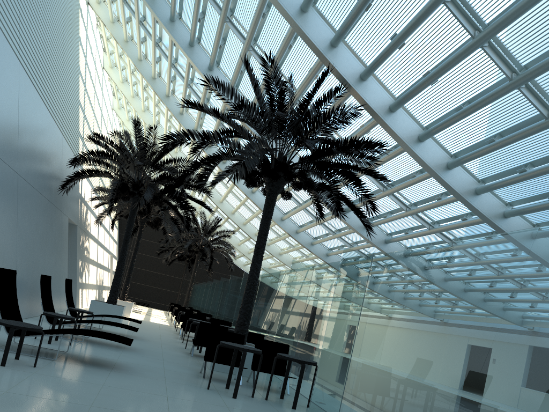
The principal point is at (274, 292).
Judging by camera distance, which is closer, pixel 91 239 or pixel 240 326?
pixel 240 326

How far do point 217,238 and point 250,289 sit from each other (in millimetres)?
18412

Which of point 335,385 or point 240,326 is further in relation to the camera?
point 240,326

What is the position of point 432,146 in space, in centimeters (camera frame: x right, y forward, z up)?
(369, 1090, 342)

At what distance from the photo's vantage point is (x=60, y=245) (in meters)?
15.2

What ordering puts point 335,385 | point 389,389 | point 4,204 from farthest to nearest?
point 4,204 > point 335,385 > point 389,389

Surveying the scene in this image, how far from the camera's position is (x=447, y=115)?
400 inches

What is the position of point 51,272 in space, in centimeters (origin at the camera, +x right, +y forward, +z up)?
(-665, 1391, 62)

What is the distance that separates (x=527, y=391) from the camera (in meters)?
3.92

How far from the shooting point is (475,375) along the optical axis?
4554 mm

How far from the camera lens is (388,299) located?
6615mm

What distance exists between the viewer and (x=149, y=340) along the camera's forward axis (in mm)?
12787

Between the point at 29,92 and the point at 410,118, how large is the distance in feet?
30.0

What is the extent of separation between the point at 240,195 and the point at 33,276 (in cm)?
1487

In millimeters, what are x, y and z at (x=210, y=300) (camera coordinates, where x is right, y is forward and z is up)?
(-3234, 23794, -362)

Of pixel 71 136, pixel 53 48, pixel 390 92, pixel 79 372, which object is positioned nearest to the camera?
pixel 79 372

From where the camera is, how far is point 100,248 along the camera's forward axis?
85.8 ft

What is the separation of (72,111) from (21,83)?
6.79 m

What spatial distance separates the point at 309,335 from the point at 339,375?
7.24ft

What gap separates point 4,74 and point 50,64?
15.5 ft

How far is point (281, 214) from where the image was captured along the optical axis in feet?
74.1

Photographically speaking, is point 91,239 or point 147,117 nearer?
point 91,239

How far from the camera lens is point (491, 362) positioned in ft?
14.4
